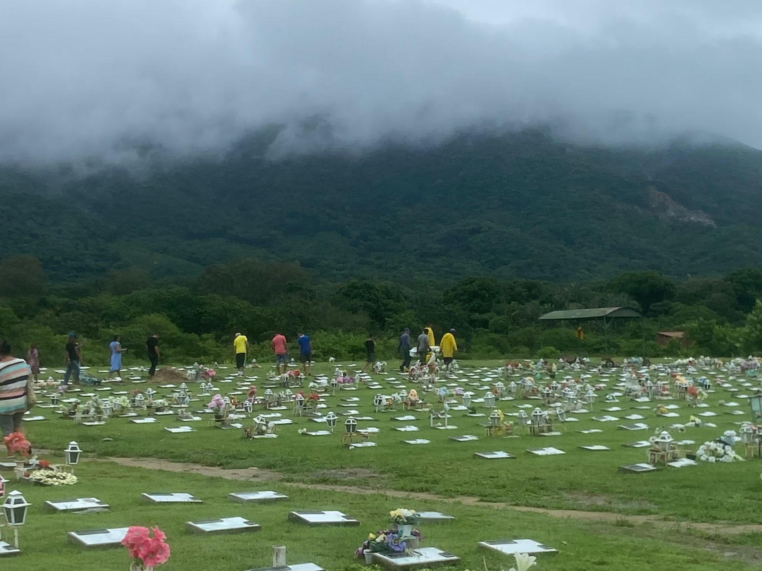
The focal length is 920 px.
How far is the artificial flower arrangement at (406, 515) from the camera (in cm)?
749.6
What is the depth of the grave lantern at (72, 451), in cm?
1232.8
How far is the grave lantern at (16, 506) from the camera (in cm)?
741.8
